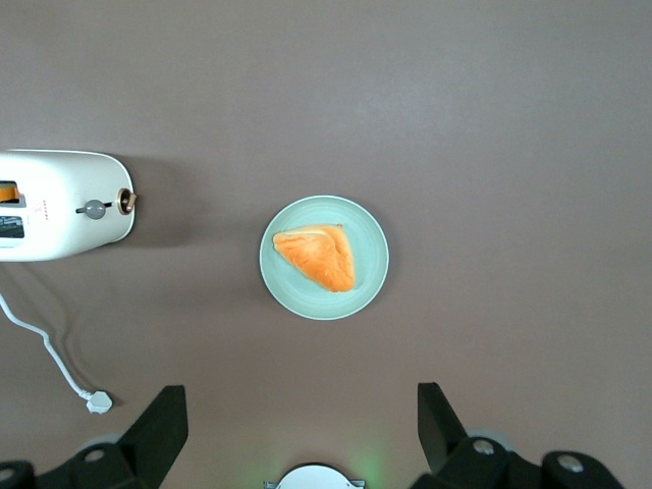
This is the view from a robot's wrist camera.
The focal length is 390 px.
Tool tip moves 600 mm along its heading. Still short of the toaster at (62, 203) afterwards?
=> no
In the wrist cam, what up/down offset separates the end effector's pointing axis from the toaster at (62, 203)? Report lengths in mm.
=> up by 63
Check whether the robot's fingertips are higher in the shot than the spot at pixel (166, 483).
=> yes
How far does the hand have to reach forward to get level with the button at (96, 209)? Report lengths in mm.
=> 335
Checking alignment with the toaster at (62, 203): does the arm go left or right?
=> left
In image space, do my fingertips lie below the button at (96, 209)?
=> yes
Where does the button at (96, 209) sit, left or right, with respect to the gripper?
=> left
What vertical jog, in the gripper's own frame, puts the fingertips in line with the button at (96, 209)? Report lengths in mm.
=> up by 55
